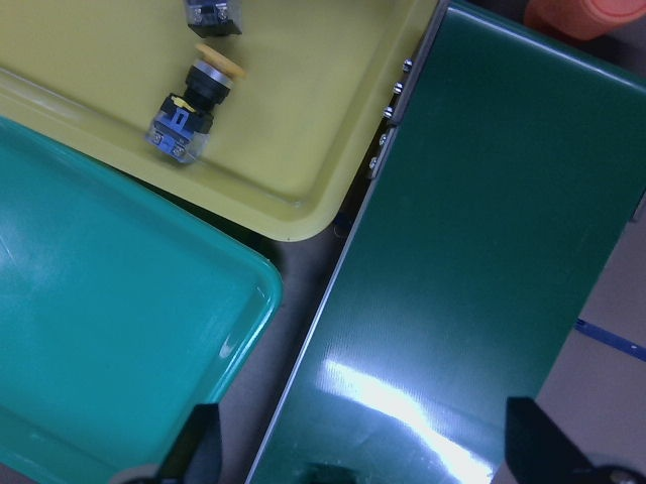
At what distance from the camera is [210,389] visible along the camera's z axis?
1.167ft

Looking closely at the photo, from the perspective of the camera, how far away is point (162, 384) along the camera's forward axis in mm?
378

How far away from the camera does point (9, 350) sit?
1.230 feet

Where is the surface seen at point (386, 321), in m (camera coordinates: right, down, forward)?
(0.038, 0.050, 0.296)

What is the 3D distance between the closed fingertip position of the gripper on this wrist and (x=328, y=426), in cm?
16.3

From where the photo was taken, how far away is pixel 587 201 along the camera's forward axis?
0.278 metres

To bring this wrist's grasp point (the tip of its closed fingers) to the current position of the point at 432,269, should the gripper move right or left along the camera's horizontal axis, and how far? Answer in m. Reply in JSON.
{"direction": "right", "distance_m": 0.054}

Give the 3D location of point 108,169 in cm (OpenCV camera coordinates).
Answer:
(-14.9, -5.0, 32.3)

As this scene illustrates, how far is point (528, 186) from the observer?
0.278 meters

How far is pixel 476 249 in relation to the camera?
0.286 m

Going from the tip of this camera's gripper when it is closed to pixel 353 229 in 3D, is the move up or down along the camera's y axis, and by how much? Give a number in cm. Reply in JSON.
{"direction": "up", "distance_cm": 6.6}

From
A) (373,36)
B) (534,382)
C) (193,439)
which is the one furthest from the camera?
(373,36)

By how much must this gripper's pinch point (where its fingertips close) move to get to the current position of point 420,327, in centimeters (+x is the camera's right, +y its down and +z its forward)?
(4.8, -0.4, 13.5)

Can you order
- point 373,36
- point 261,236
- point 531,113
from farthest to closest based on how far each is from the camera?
point 261,236
point 373,36
point 531,113

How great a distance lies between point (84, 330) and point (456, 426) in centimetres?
28.8

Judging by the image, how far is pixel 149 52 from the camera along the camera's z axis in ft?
1.094

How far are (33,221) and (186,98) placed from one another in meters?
0.158

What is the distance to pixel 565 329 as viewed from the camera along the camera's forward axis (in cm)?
29.1

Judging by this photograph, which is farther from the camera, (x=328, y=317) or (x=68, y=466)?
(x=68, y=466)

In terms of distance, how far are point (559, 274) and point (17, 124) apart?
1.210 ft

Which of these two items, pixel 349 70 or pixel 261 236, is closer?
pixel 349 70

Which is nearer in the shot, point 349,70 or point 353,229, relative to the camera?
point 353,229

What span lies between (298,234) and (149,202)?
0.107 metres

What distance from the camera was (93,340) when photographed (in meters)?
0.373

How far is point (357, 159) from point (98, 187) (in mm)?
194

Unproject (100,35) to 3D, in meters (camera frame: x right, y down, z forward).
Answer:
(-0.159, -0.146, 0.331)

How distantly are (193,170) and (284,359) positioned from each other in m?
0.162
